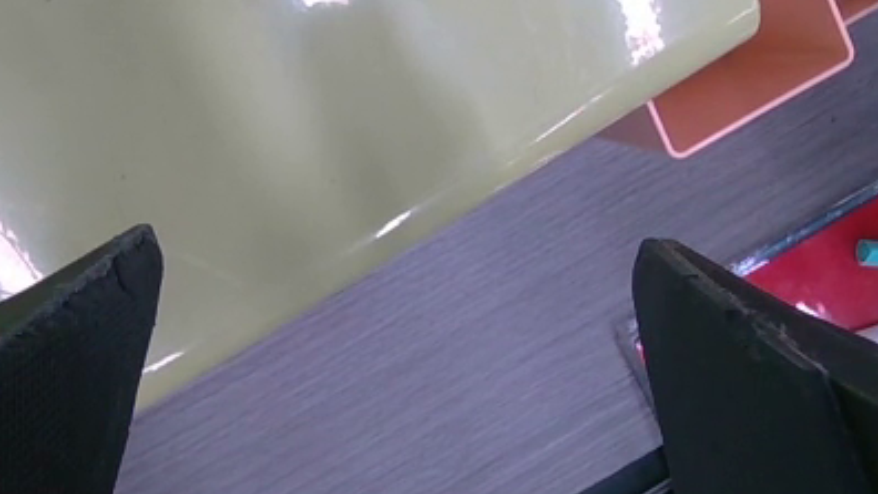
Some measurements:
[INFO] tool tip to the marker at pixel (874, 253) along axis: 0.14 metres
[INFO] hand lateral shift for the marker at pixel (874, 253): right: 0.22 metres
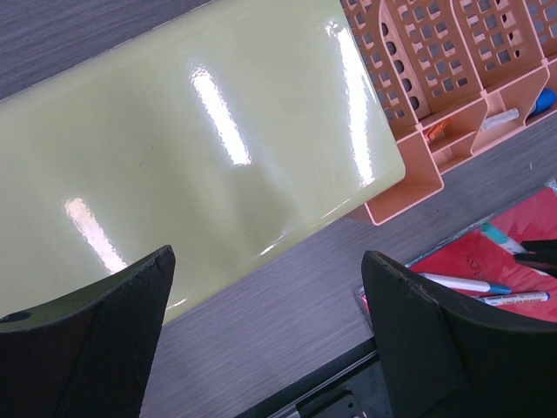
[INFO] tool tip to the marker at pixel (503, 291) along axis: 0.11 metres
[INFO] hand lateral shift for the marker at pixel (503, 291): right: 0.29 metres
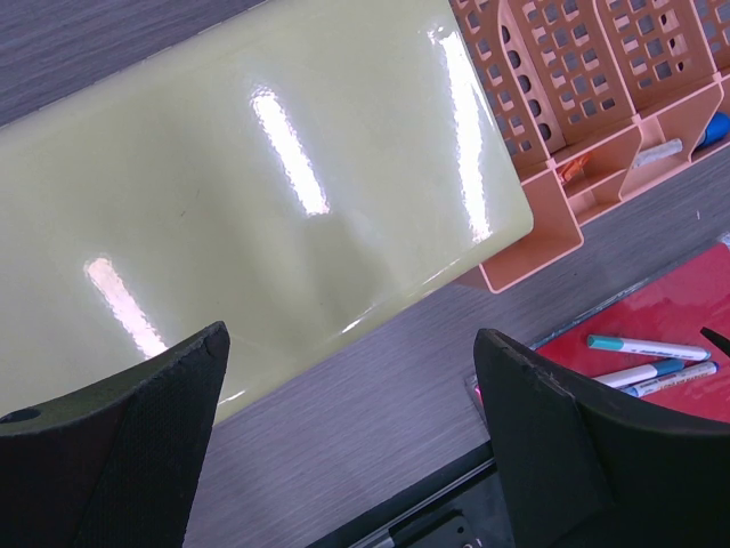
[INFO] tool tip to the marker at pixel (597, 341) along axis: 0.14 metres
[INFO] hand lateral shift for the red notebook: right: 0.33 metres
